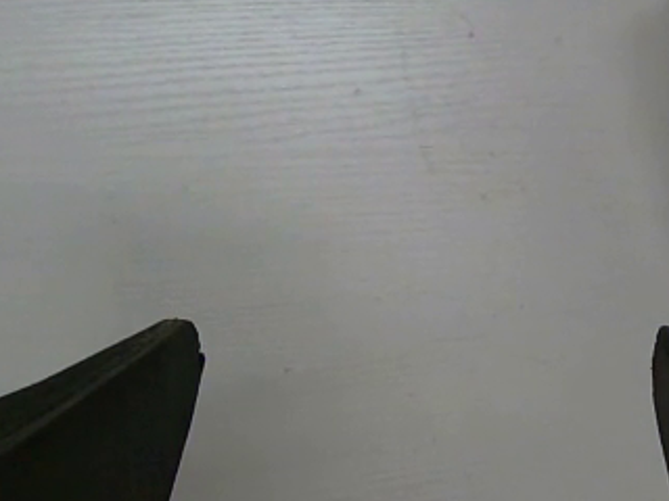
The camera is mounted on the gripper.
### Find the depth of the spot at (86, 105). (Unit: m)
0.342 metres

### I'd like the distance from the camera to the spot at (310, 289). (Unit: m)
0.360 metres

### Could you estimate how far the spot at (13, 378) is from the camera? (Unit: m)
0.344 metres

